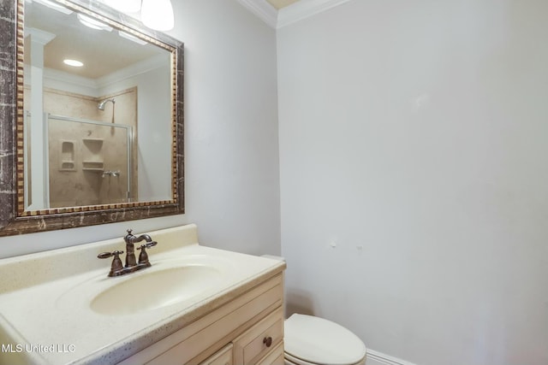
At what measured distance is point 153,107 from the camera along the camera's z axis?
123 cm

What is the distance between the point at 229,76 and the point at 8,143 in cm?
108

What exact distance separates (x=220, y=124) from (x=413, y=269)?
1347mm

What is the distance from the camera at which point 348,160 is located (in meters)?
1.70

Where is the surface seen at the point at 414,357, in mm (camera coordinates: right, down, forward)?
(780, 972, 1513)

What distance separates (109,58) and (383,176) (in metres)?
1.46

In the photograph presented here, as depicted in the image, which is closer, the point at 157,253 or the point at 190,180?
the point at 157,253

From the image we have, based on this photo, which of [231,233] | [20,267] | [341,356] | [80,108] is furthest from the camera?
[231,233]

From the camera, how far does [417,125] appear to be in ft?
4.86

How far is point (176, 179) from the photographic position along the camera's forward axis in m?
1.30

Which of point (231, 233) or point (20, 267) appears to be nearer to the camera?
point (20, 267)

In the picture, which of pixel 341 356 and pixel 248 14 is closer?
pixel 341 356

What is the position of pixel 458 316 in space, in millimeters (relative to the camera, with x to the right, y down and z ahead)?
(944, 688, 1397)

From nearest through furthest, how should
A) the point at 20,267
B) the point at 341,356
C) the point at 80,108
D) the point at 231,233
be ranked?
the point at 20,267, the point at 80,108, the point at 341,356, the point at 231,233

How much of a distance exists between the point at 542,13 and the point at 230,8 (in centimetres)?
153

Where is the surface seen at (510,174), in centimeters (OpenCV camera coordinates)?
(110, -4, 127)

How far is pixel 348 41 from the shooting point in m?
1.69

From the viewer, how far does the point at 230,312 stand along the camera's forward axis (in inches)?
31.1

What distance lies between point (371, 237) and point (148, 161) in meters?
1.28

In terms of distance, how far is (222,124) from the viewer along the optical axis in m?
1.56

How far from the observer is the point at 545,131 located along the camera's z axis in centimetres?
121

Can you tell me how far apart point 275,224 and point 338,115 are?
0.86 metres

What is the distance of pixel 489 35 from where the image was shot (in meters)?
1.31
